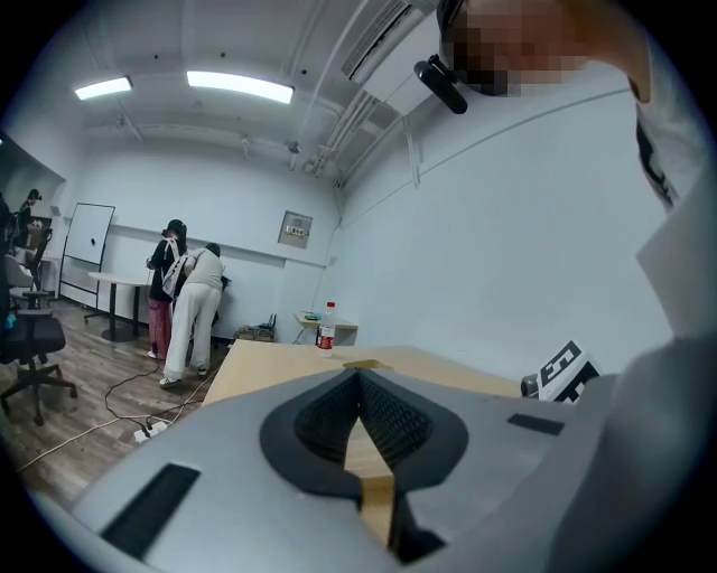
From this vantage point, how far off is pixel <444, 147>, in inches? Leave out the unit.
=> 43.5
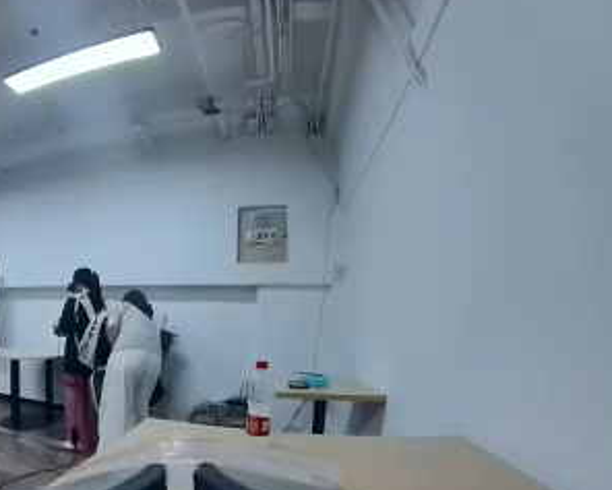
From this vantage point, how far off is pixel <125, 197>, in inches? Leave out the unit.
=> 115.2
